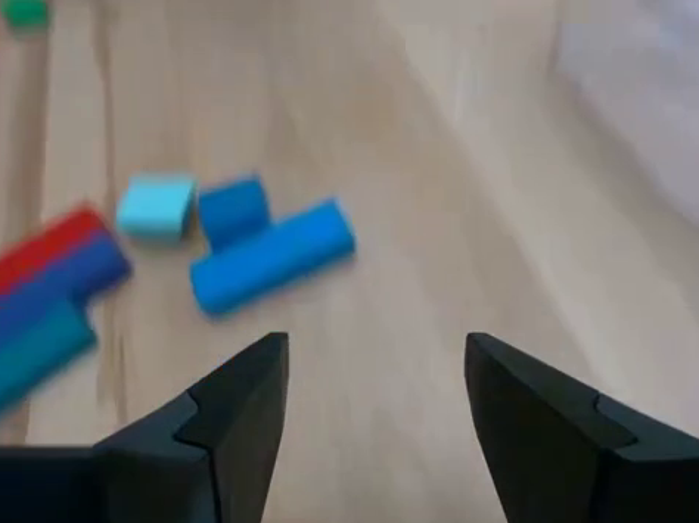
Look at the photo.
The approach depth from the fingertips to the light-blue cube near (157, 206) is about 13.8 cm.
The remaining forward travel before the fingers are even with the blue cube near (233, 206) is 12.9 cm.
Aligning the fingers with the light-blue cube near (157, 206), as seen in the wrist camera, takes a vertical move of 0.1 cm up.
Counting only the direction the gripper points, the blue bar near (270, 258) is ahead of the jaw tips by 10.8 cm.
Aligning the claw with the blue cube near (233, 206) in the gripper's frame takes 5.9 cm left and 0.3 cm up.
